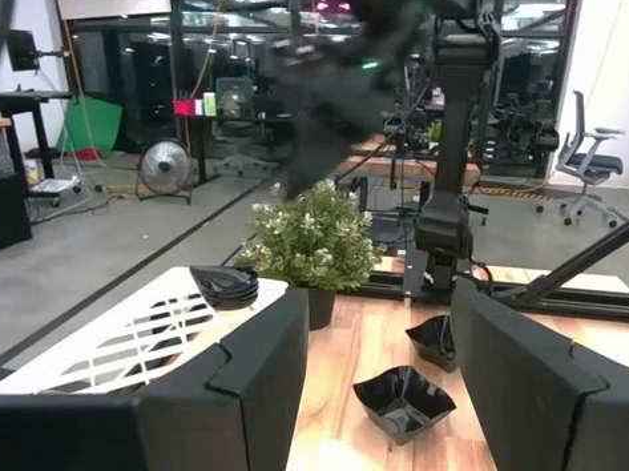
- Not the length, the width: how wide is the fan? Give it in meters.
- 0.48 meters
